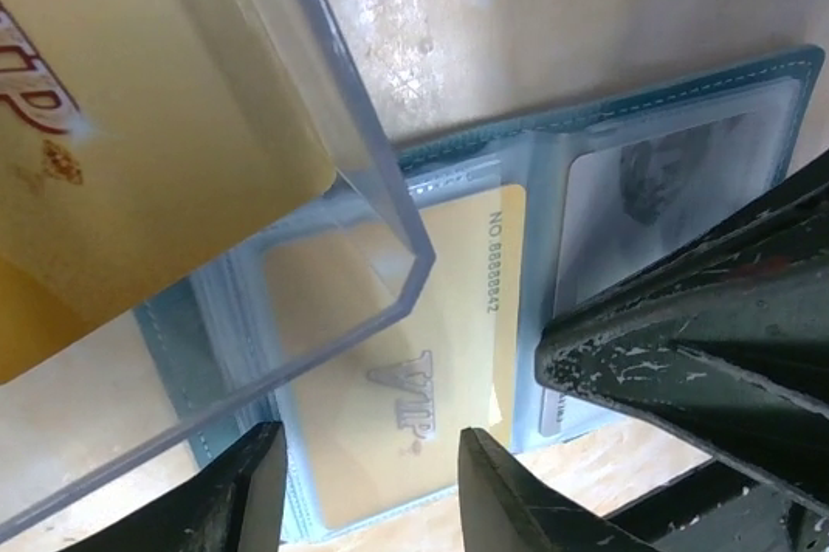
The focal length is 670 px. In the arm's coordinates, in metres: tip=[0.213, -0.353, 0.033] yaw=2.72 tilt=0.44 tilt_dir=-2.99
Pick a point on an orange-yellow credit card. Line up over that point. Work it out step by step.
Orange-yellow credit card: pixel (20, 144)
Going straight down, the gripper lands at: (353, 419)
Error right in the image ≈ -0.048 m
Error up in the image ≈ 0.080 m
Image right, in the arm's axes = (cos(yaw), sin(yaw)) = (cos(2.72), sin(2.72)) = (-0.912, 0.409)
Image up, in the arm's axes = (-sin(yaw), cos(yaw)) = (-0.409, -0.912)
Move = error right × image right + error up × image up = -0.048 × (-0.912, 0.409) + 0.080 × (-0.409, -0.912) = (0.011, -0.093) m
Goal = tip + move = (0.213, -0.353) + (0.011, -0.093) = (0.224, -0.446) m
Length of the move = √(0.011² + (-0.093)²) = 0.094 m
Lined up to begin with (within 0.02 m)? 0.094 ≥ 0.02, so no
